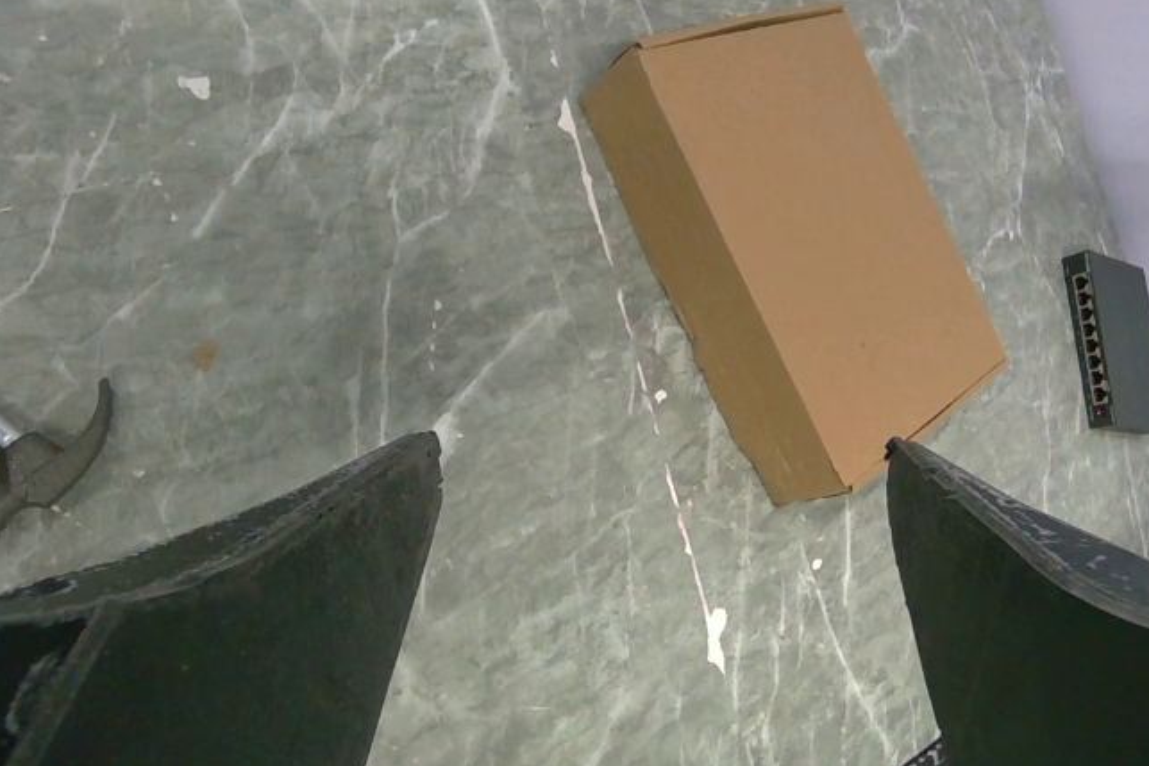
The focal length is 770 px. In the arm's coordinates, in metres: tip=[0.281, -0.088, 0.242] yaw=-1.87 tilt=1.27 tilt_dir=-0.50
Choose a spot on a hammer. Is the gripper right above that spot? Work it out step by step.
Hammer: pixel (43, 465)
Spot straight below the gripper: (384, 542)
Gap right in the picture ≈ -0.119 m
Gap up in the picture ≈ 0.018 m
Picture right, in the arm's axes = (cos(yaw), sin(yaw)) = (cos(-1.87), sin(-1.87)) = (-0.295, -0.956)
Picture up, in the arm's axes = (-sin(yaw), cos(yaw)) = (0.956, -0.295)
Move = gap right * picture right + gap up * picture up = -0.119 * (-0.295, -0.956) + 0.018 * (0.956, -0.295) = (0.052, 0.108) m
Target = tip + move = (0.281, -0.088) + (0.052, 0.108) = (0.333, 0.020) m
Length of the move = sqrt(0.052^2 + 0.108^2) = 0.120 m
Lined up (within 0.02 m)? 0.120 >= 0.02, so no
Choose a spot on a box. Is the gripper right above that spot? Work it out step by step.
Box: pixel (763, 168)
Spot straight below the gripper: (384, 542)
Gap right in the picture ≈ 0.158 m
Gap up in the picture ≈ 0.207 m
Picture right, in the arm's axes = (cos(yaw), sin(yaw)) = (cos(-1.87), sin(-1.87)) = (-0.295, -0.956)
Picture up, in the arm's axes = (-sin(yaw), cos(yaw)) = (0.956, -0.295)
Move = gap right * picture right + gap up * picture up = 0.158 * (-0.295, -0.956) + 0.207 * (0.956, -0.295) = (0.151, -0.212) m
Target = tip + move = (0.281, -0.088) + (0.151, -0.212) = (0.432, -0.300) m
Length of the move = sqrt(0.151^2 + (-0.212)^2) = 0.260 m
Lined up (within 0.02 m)? 0.260 >= 0.02, so no
